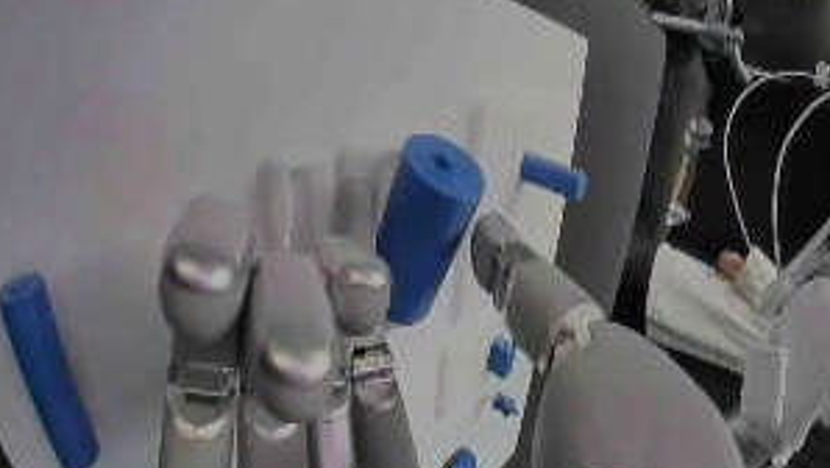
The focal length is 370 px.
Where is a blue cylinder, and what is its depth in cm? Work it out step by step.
Pixel: (427, 224)
Opposite edges: (384, 220), (461, 242)
Size in pixels = sqrt((461 - 384)^2 + (242 - 220)^2) = 80 px
Actual size ≈ 3.0 cm
Depth = focal length * actual size / size in pixels = 370 * 3.0 / 80 = 13.9 cm
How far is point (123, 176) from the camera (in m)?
0.083
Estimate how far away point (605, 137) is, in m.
0.364
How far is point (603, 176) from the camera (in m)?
0.390
